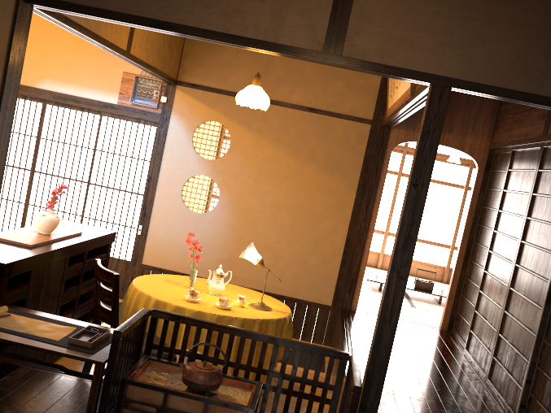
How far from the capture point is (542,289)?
5.02 m

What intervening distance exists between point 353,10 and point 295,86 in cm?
392

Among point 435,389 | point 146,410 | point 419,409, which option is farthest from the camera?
point 435,389

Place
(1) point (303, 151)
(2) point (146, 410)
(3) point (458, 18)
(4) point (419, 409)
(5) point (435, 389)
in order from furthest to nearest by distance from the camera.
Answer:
(1) point (303, 151), (5) point (435, 389), (4) point (419, 409), (3) point (458, 18), (2) point (146, 410)

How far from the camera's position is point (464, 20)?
3.80 metres

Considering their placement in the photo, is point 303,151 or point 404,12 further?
point 303,151

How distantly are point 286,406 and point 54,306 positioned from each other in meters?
2.11

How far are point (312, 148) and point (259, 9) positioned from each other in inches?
155

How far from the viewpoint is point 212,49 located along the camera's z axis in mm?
7785

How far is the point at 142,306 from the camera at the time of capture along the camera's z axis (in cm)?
541

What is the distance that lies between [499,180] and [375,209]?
1.31 meters

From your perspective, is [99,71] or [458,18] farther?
[99,71]

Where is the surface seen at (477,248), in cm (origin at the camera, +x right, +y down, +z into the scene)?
(209, 44, 749)

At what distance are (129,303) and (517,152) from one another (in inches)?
144

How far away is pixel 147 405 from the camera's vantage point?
335 centimetres

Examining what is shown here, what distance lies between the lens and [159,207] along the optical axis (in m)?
7.92

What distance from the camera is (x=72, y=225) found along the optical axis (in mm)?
6136

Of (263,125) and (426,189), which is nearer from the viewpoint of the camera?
(426,189)

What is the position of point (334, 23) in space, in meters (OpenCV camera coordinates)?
(0.31, -0.97, 3.84)

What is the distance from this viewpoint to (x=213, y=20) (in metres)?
3.90

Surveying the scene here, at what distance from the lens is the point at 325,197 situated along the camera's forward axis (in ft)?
25.5

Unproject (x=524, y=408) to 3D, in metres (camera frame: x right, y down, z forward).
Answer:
(1.69, 1.37, 4.89)

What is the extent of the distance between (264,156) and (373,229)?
1406 millimetres
